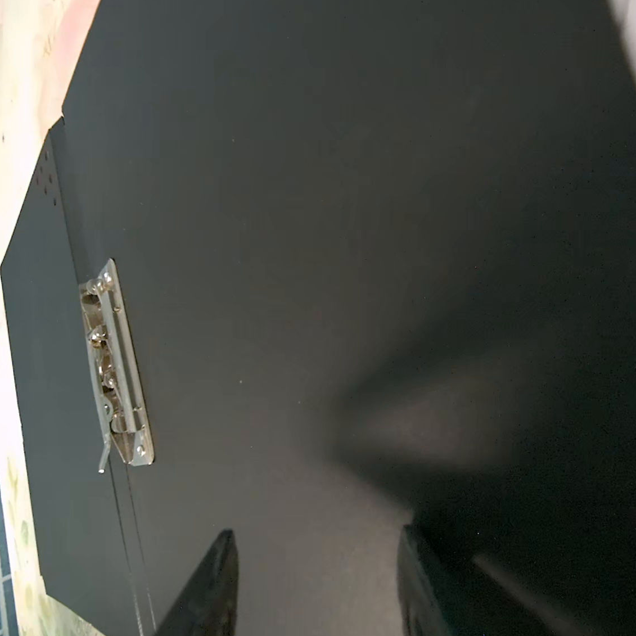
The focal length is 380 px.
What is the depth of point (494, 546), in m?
0.079
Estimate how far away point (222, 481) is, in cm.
14.2
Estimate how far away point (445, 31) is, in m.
0.077
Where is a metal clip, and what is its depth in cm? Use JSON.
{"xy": [113, 365], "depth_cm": 19.8}
